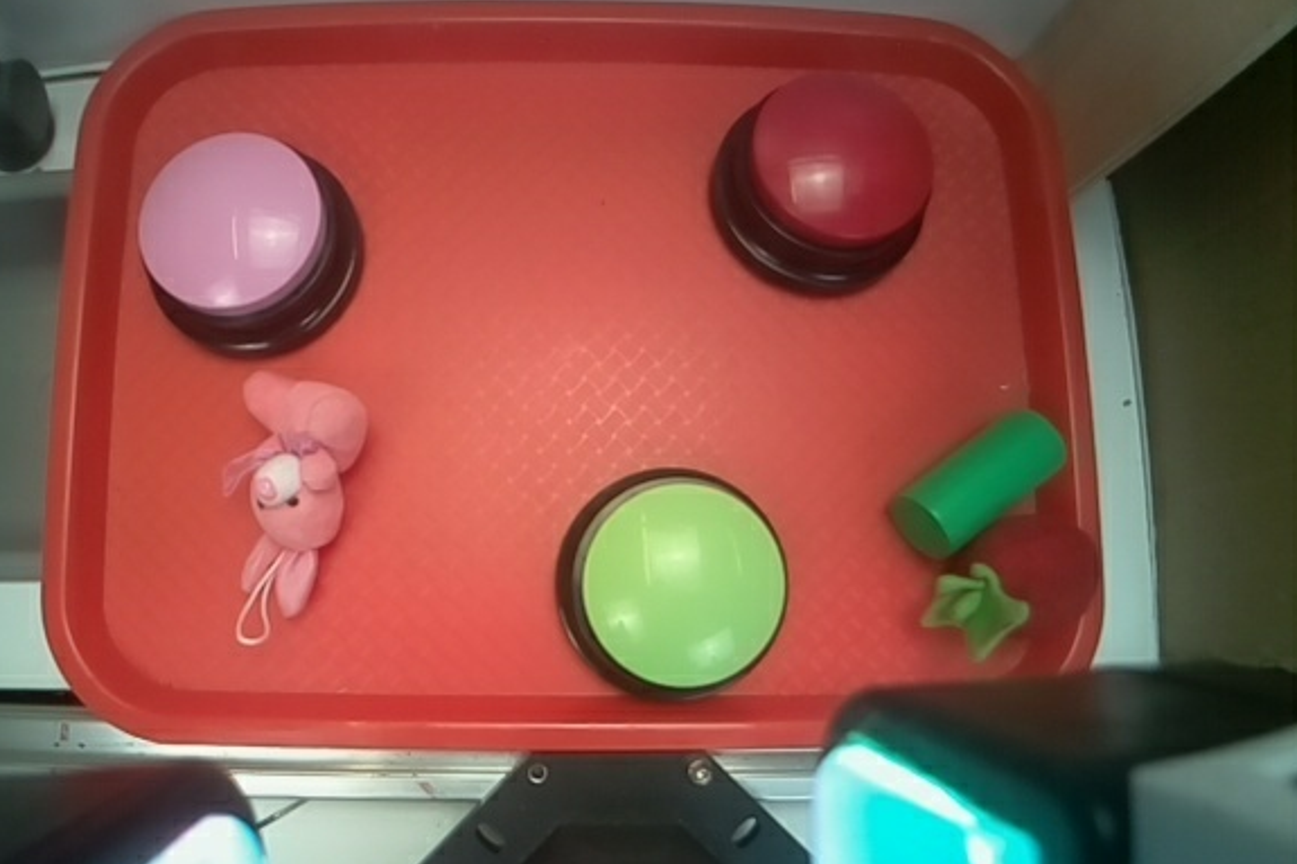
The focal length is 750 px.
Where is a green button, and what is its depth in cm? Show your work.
Position in the image: (673, 580)
Endpoints: (682, 479), (682, 689)
Size in pixels = 689 - 479 = 210 px
Physical size ≈ 7.3 cm
Depth = focal length · physical size / size in pixels = 750 · 7.3 / 210 = 26.1 cm
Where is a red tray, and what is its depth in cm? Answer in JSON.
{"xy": [546, 305], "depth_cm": 29.8}
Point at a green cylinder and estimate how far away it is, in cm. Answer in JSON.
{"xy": [977, 483], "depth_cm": 27.0}
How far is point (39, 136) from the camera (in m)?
0.30
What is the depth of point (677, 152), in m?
0.30
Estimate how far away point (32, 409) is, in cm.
29.7
